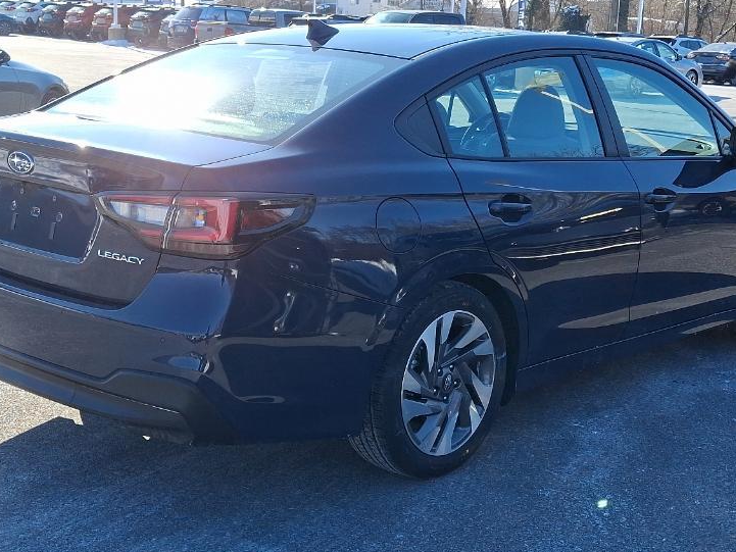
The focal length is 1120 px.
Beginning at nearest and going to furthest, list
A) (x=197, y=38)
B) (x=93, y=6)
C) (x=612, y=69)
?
(x=612, y=69) < (x=197, y=38) < (x=93, y=6)

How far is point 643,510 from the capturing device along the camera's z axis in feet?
12.9

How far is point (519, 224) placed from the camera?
13.7 ft

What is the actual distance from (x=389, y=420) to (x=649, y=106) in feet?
7.16

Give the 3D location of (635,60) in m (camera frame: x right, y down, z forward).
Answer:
(1.22, -0.98, 5.08)

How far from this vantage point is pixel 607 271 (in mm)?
4617

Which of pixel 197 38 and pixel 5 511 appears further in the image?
pixel 197 38

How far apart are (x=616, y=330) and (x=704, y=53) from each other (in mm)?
38746

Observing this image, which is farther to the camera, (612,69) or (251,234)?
(612,69)

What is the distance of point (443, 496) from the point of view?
157 inches

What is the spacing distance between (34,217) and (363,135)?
1.13 metres

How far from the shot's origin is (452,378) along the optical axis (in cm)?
409

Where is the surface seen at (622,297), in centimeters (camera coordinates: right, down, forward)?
(109, 9, 475)

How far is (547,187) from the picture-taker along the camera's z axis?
4321 millimetres

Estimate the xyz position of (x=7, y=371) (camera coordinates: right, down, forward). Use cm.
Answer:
(-122, 32, 378)

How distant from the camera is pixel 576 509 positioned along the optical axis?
392cm

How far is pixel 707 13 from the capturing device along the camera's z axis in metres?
66.3

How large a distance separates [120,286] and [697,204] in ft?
9.10

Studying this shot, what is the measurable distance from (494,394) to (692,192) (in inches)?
58.7

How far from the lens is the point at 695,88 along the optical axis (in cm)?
548

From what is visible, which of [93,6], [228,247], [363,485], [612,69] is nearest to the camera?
[228,247]

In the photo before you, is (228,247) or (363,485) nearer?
(228,247)

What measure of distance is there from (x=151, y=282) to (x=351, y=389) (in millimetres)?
751
